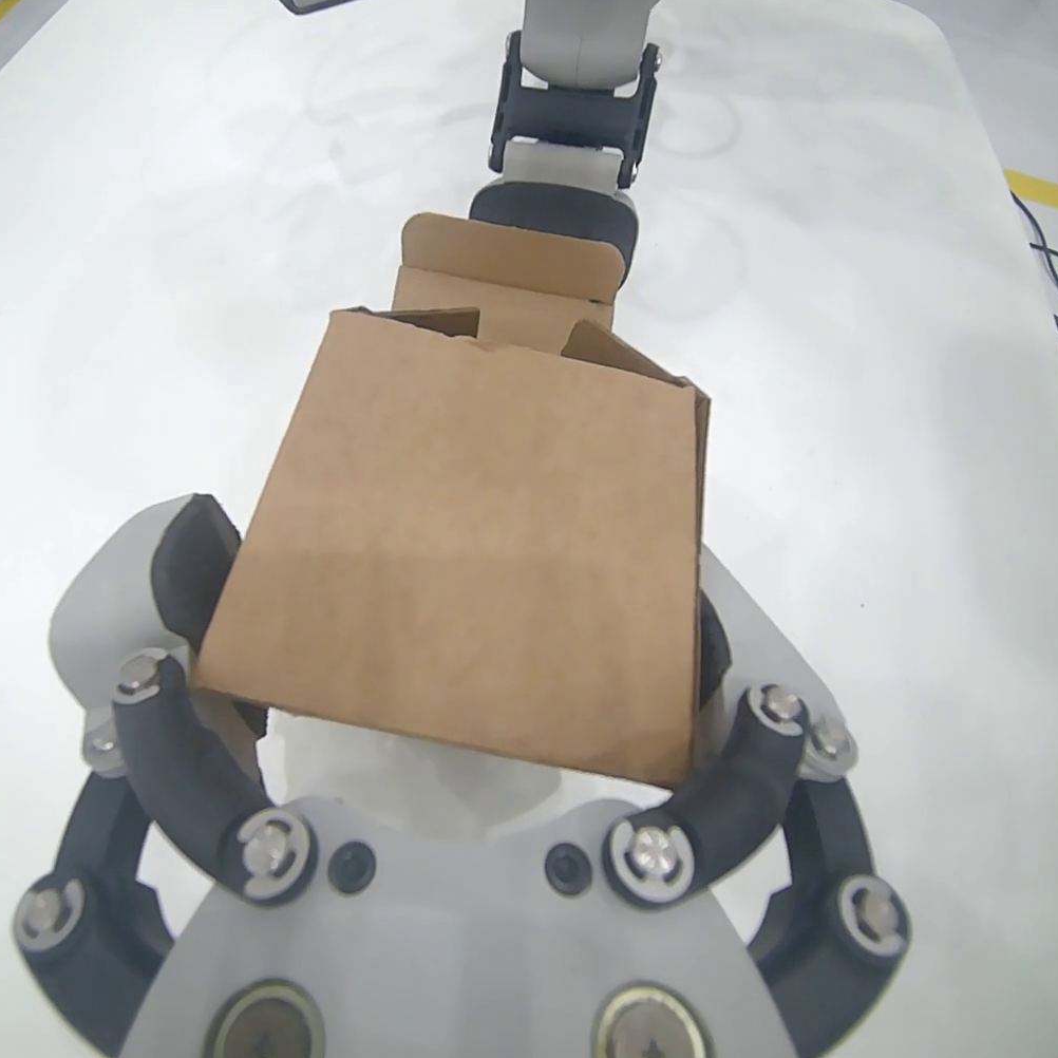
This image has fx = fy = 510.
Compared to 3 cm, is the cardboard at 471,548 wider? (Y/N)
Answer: Y
